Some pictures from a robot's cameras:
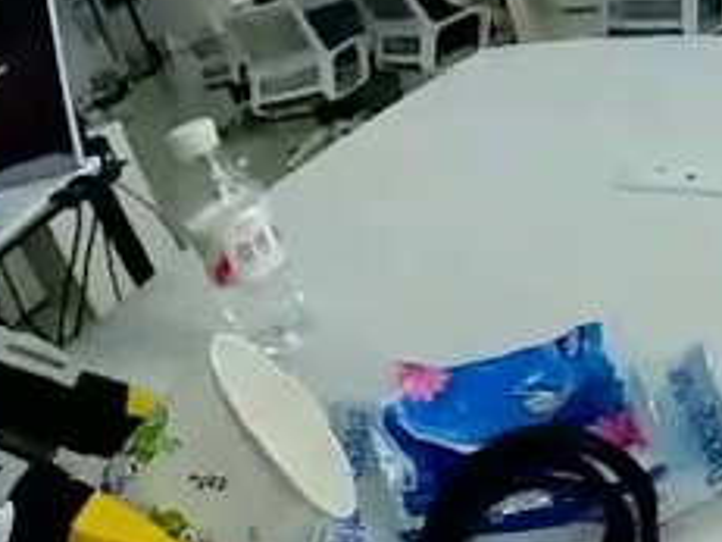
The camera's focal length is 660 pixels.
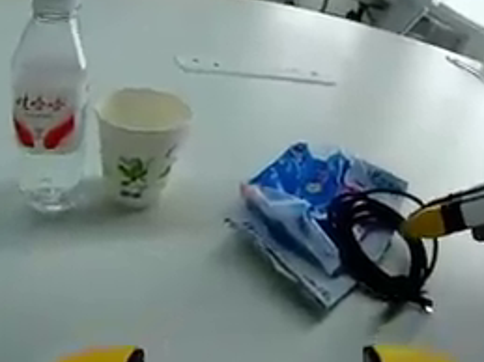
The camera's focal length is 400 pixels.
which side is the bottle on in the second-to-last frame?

left

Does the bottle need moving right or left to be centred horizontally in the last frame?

right

